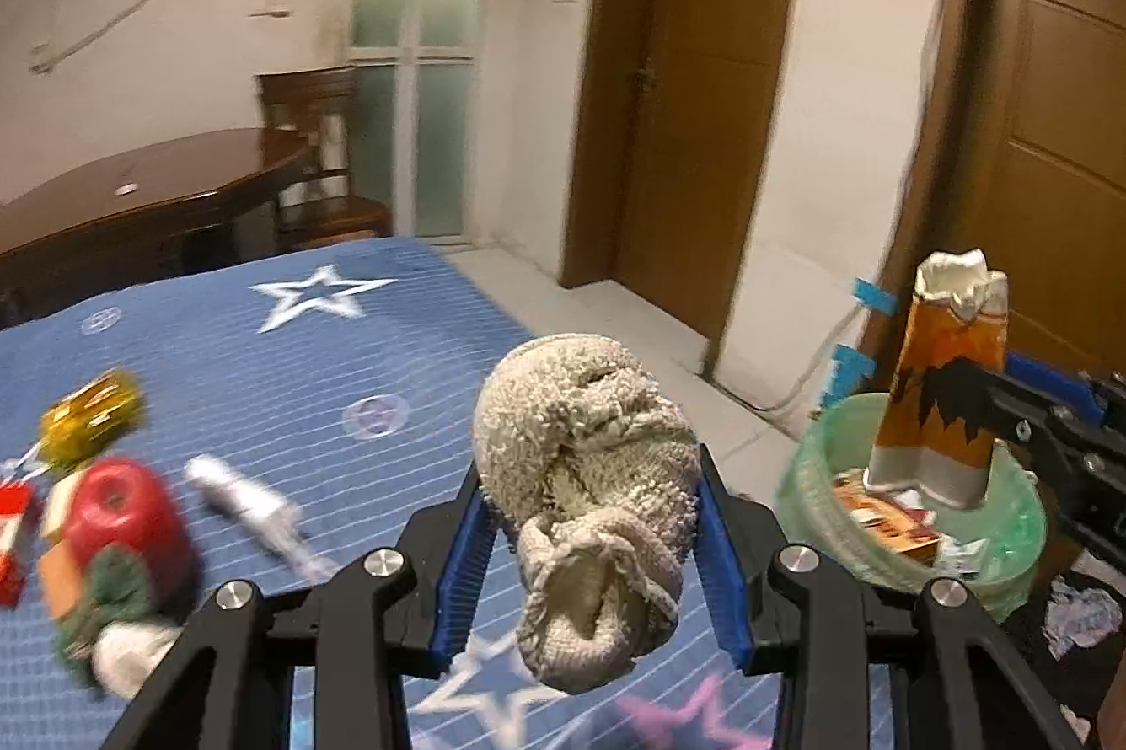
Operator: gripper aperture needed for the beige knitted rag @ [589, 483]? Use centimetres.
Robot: 3.9 centimetres, roughly.
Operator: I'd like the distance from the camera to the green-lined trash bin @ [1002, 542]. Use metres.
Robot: About 0.327 metres from the camera.
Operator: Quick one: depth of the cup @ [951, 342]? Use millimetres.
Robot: It's roughly 132 millimetres from the lens.
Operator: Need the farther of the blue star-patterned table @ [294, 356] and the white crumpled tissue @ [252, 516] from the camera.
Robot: the blue star-patterned table
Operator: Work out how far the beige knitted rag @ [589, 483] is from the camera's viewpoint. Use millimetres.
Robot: 94 millimetres.
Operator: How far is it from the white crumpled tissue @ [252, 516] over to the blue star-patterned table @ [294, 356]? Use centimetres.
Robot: 18.2 centimetres or so.
